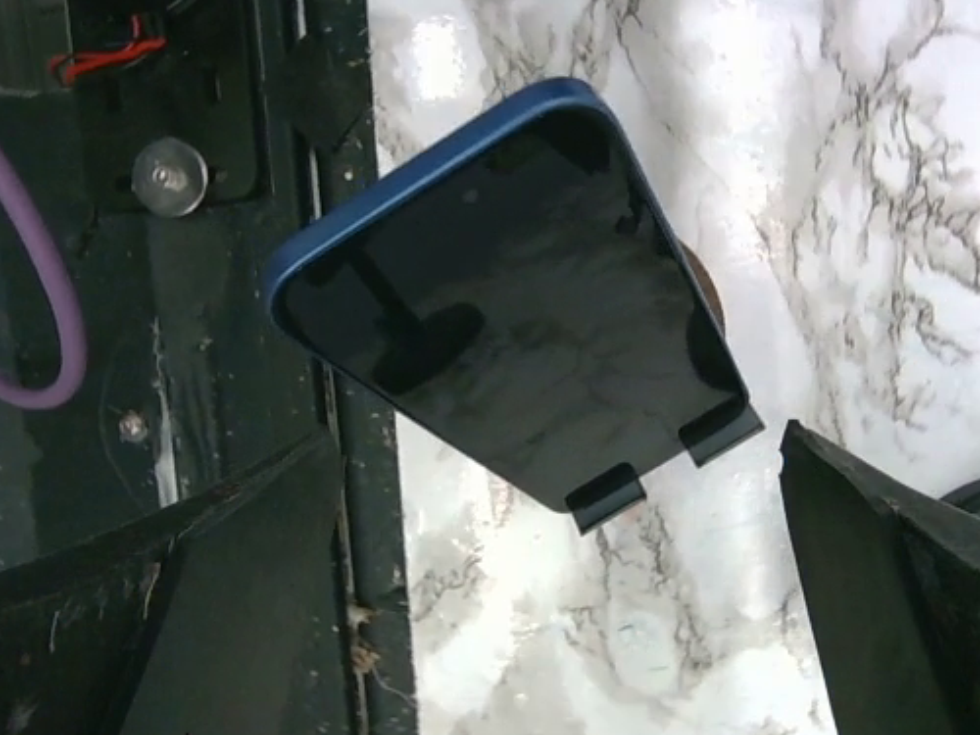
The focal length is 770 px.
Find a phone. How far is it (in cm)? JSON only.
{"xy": [502, 287], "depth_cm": 15.2}
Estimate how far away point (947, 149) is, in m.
0.278
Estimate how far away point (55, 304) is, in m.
0.232
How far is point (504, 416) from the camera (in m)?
0.190
